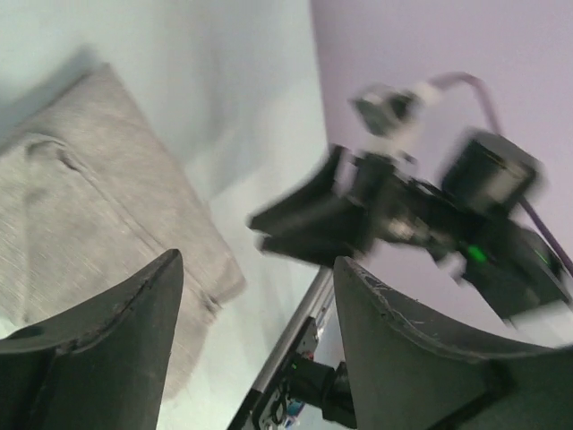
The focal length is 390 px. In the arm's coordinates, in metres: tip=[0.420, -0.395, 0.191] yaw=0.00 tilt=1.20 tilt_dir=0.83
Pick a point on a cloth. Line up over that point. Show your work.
Cloth: at (55, 219)
Spot straight below the gripper: (28, 231)
Offset right in the image ≈ 0.018 m
Offset up in the image ≈ 0.005 m
Image right, in the arm's axes = (cos(yaw), sin(yaw)) = (cos(0.00), sin(0.00)) = (1.000, 0.000)
Image up, in the arm's axes = (-sin(yaw), cos(yaw)) = (0.000, 1.000)
Move = offset right · image right + offset up · image up = 0.018 · (1.000, 0.000) + 0.005 · (0.000, 1.000) = (0.018, 0.005) m
New position = tip + move = (0.420, -0.395) + (0.018, 0.005) = (0.438, -0.390) m
Distance to move = √(0.018² + 0.005²) = 0.019 m
Lined up already (within 0.02 m)? 0.019 < 0.02, so yes
